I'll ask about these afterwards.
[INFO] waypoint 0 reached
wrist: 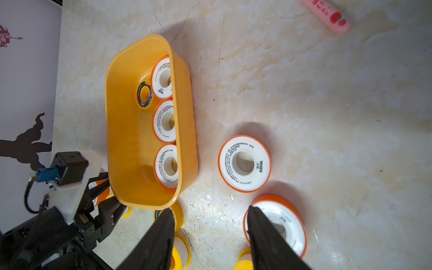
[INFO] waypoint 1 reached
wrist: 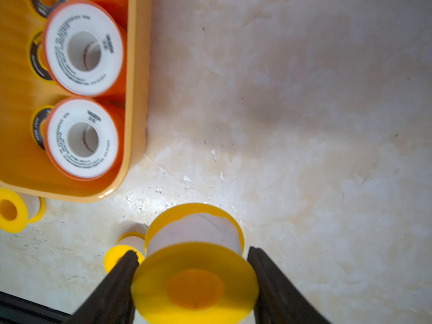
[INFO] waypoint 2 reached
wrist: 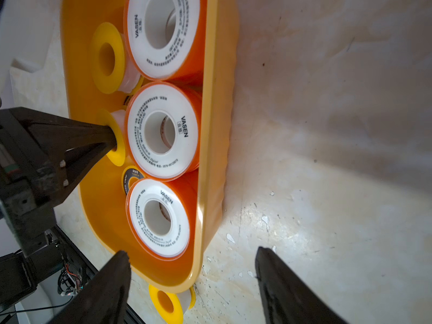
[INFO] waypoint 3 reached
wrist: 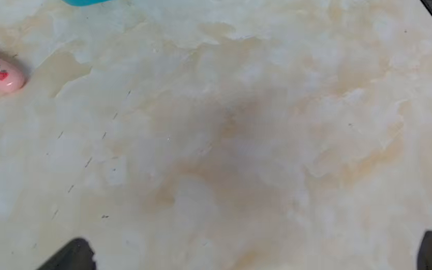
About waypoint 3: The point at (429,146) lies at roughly 23.0 centimetres from the camera.
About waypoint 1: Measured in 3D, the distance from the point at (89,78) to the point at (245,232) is 22.1 centimetres.
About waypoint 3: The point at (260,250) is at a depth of 21.4 centimetres.
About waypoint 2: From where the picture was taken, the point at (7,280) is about 30.2 centimetres away.
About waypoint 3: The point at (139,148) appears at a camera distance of 23.5 centimetres.
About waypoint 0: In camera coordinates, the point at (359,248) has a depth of 16.7 centimetres.
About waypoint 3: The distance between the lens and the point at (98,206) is 22.5 centimetres.
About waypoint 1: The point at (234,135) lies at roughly 20.4 centimetres from the camera.
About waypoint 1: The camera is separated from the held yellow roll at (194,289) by 7.8 centimetres.
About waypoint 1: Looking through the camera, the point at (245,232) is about 22.6 centimetres away.
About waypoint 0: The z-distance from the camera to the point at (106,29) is 40.5 centimetres.
